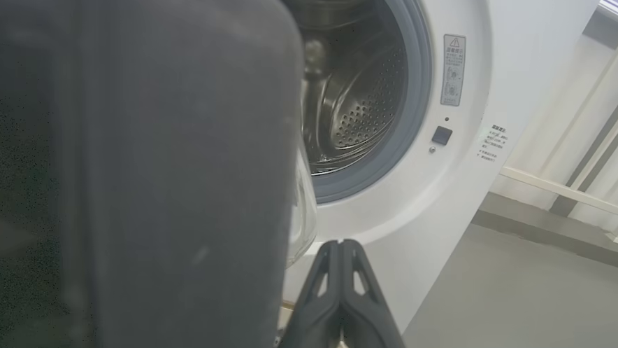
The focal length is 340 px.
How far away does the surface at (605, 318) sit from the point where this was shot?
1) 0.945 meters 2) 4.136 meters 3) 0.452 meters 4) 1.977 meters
1)
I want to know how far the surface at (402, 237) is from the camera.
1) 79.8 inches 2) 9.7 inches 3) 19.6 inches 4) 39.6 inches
3)
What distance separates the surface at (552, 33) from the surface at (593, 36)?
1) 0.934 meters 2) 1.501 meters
1)
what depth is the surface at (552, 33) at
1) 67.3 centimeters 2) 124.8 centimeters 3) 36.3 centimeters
3)
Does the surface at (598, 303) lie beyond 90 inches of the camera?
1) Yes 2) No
2)
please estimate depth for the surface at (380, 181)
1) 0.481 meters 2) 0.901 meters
1)
